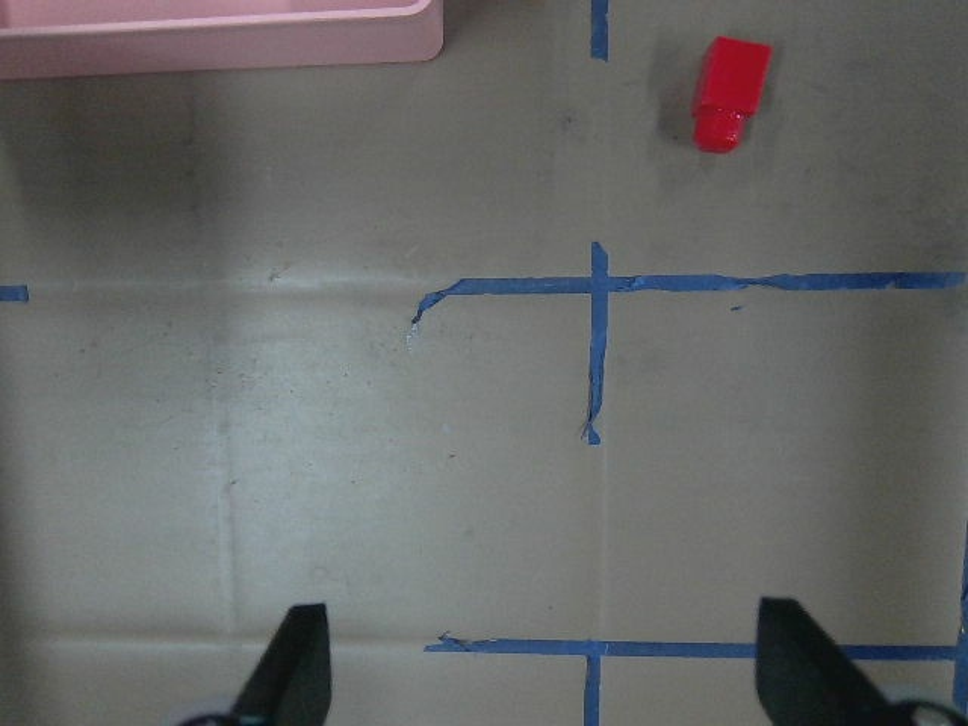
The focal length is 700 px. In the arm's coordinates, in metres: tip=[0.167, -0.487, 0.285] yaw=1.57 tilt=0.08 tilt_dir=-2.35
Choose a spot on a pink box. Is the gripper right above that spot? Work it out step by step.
Pink box: at (52, 38)
Where the gripper would land: (534, 428)
Gap right in the image: about -0.239 m
Gap up in the image: about 0.217 m
Image right, in the arm's axes = (cos(yaw), sin(yaw)) = (cos(1.57), sin(1.57)) = (0.001, 1.000)
Image up, in the arm's axes = (-sin(yaw), cos(yaw)) = (-1.000, 0.001)
Move = gap right * image right + gap up * image up = -0.239 * (0.001, 1.000) + 0.217 * (-1.000, 0.001) = (-0.217, -0.239) m
New position = tip + move = (0.167, -0.487) + (-0.217, -0.239) = (-0.050, -0.726) m
Distance to move = sqrt((-0.217)^2 + (-0.239)^2) = 0.323 m
Lined up (within 0.02 m)? 0.323 >= 0.02, so no
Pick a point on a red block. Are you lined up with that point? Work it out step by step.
Red block: at (734, 67)
Where the gripper would land: (534, 428)
Gap right in the image: about 0.114 m
Gap up in the image: about 0.205 m
Image right, in the arm's axes = (cos(yaw), sin(yaw)) = (cos(1.57), sin(1.57)) = (0.001, 1.000)
Image up, in the arm's axes = (-sin(yaw), cos(yaw)) = (-1.000, 0.001)
Move = gap right * image right + gap up * image up = 0.114 * (0.001, 1.000) + 0.205 * (-1.000, 0.001) = (-0.205, 0.114) m
New position = tip + move = (0.167, -0.487) + (-0.205, 0.114) = (-0.038, -0.373) m
Distance to move = sqrt((-0.205)^2 + 0.114^2) = 0.235 m
Lined up (within 0.02 m)? 0.235 >= 0.02, so no
